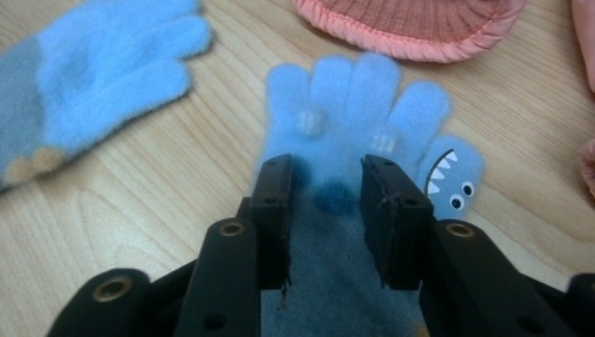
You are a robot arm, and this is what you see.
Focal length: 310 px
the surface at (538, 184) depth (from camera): 113mm
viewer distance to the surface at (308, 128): 105mm
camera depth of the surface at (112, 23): 142mm
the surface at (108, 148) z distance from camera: 128mm
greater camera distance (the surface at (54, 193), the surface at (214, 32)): the surface at (214, 32)
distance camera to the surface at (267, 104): 130mm
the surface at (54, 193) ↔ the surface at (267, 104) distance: 93mm
